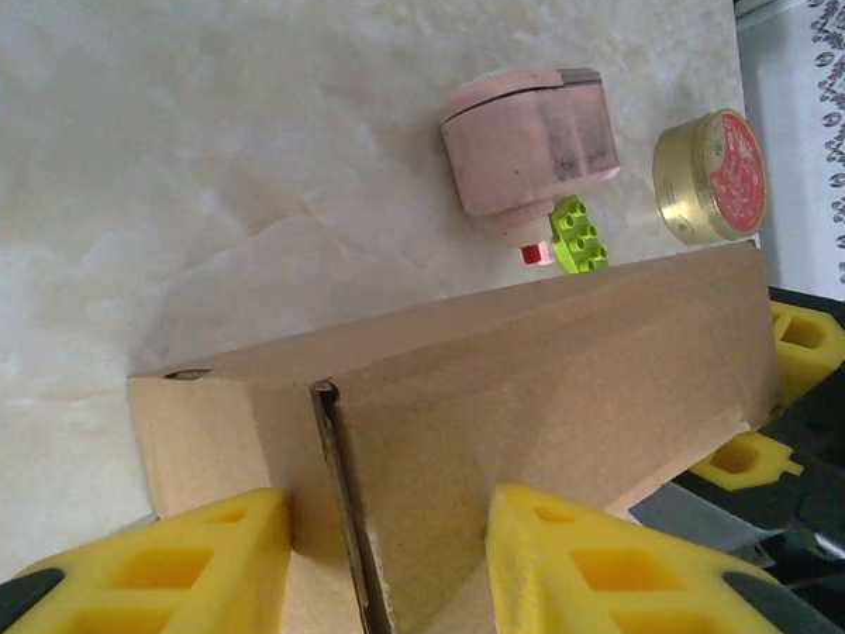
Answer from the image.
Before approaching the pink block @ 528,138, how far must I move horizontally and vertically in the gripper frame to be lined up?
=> Move the gripper 6.5 cm right and 3.1 cm up.
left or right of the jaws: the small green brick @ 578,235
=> Looks like right.
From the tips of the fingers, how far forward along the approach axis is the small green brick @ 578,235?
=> 25.6 cm more.
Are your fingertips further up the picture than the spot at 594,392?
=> No.
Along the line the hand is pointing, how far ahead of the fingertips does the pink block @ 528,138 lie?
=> 19.8 cm ahead.
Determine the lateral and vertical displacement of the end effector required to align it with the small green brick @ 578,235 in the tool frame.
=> It's 11.5 cm right and 3.5 cm down.
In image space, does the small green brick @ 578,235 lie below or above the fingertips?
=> In the photo, the small green brick @ 578,235 is above the fingertips.
